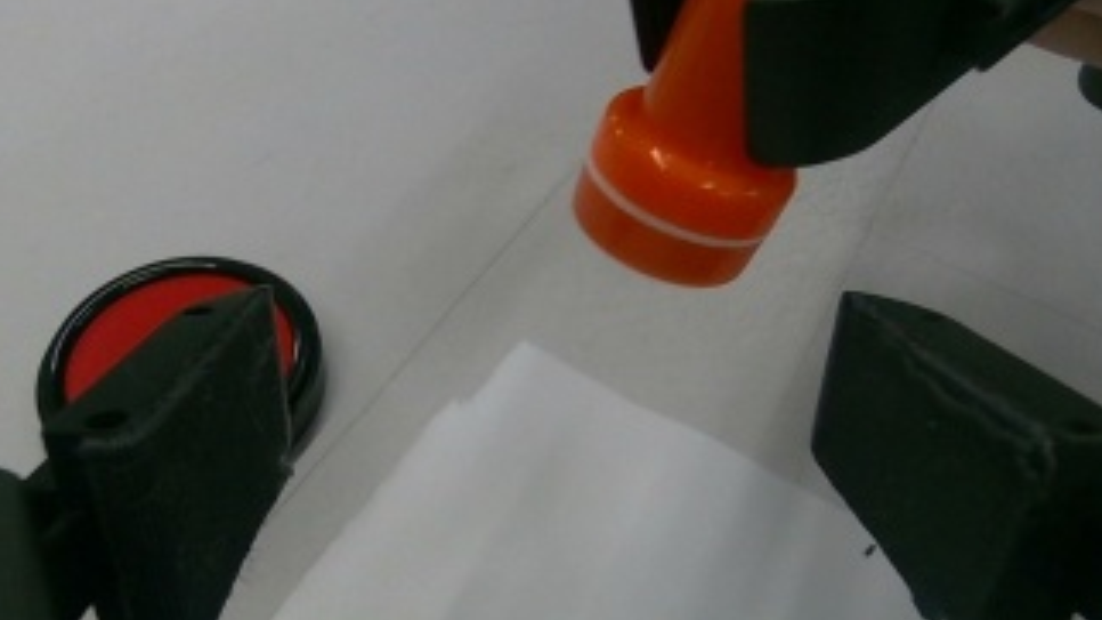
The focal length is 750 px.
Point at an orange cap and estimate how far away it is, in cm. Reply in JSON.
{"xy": [675, 200], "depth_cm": 8.8}
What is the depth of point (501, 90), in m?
0.27
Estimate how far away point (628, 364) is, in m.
0.21
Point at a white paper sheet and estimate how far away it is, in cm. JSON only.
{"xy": [607, 618], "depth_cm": 16.8}
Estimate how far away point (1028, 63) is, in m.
0.29
